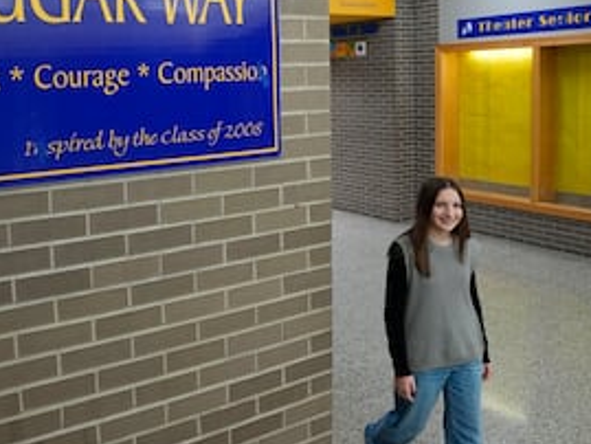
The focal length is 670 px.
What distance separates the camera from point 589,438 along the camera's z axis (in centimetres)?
419

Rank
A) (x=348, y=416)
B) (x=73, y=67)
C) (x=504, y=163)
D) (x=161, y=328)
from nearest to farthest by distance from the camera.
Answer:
(x=73, y=67) → (x=161, y=328) → (x=348, y=416) → (x=504, y=163)

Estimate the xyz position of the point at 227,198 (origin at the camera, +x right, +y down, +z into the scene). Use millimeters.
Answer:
(-235, -80, 2254)

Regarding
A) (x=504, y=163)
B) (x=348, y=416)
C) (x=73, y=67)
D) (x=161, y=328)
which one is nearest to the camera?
(x=73, y=67)

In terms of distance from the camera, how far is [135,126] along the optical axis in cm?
198

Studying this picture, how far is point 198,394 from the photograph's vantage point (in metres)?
2.30

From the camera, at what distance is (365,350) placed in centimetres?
531

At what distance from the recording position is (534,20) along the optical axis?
803 cm

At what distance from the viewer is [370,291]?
6.76 m

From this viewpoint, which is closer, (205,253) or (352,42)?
(205,253)

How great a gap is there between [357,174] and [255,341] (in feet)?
26.1

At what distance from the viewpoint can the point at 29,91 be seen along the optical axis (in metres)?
1.75

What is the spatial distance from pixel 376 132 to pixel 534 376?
211 inches

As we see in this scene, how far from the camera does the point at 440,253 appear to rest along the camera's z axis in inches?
121

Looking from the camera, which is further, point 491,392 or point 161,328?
point 491,392

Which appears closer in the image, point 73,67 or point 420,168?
point 73,67

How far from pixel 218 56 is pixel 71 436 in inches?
49.9

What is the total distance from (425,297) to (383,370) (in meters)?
2.03

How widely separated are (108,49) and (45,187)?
0.45 metres

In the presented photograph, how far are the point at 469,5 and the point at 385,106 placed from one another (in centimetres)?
172

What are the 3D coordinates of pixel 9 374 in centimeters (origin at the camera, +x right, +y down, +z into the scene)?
(-81, 44, 186)

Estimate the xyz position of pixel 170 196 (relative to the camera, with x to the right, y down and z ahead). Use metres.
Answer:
(-0.40, -0.08, 2.11)

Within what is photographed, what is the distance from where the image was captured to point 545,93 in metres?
8.35
